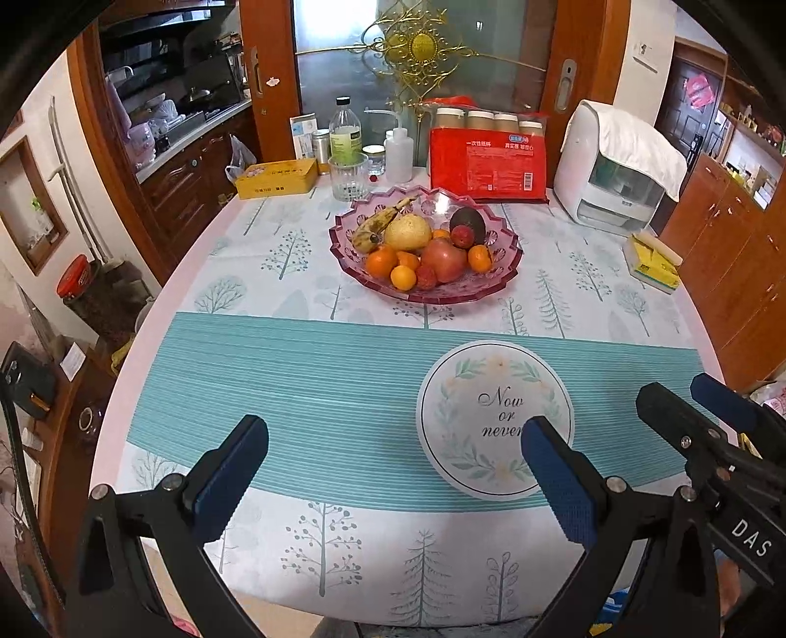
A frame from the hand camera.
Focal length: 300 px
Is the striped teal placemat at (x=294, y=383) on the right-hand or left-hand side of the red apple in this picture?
left
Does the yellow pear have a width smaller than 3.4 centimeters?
no
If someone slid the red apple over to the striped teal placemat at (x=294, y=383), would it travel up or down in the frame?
down
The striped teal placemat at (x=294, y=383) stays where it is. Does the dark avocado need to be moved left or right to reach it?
left
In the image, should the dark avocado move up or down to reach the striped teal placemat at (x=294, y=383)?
down
